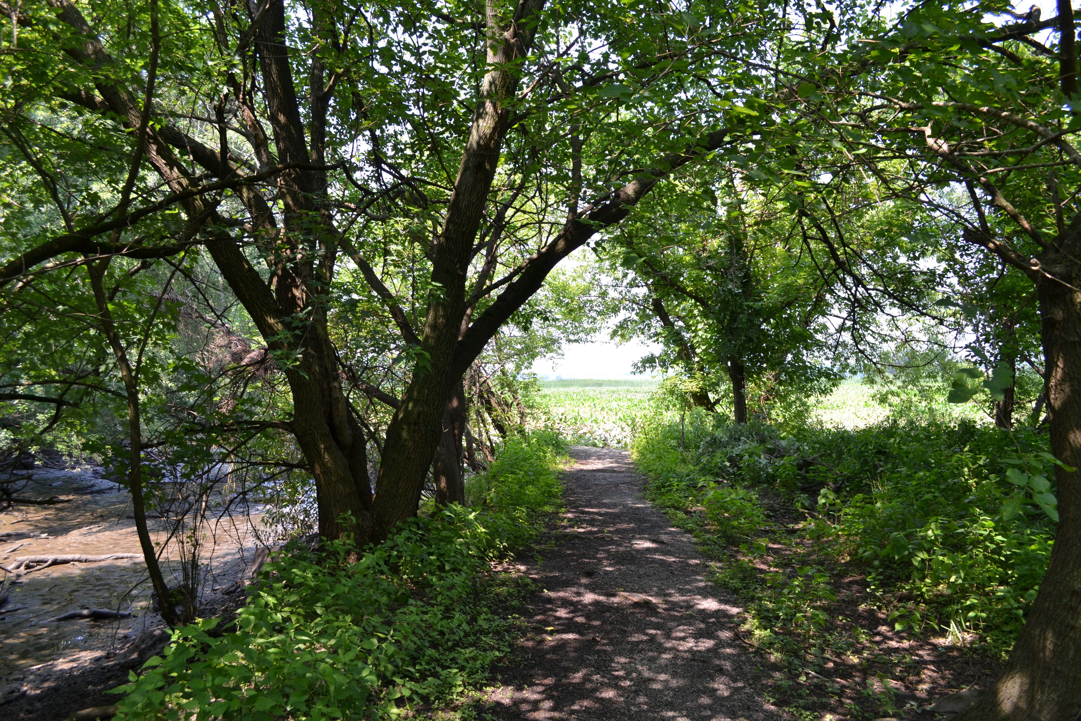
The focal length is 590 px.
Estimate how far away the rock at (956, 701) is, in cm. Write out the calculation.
Edges: (930, 710), (984, 691)
Physical span ≈ 33.3 cm
Apparent span = √((984 − 930)² + (710 − 691)²) = 57 px
Distance = focal length × physical span / apparent span = 590 × 33.3 / 57 = 344.7 cm
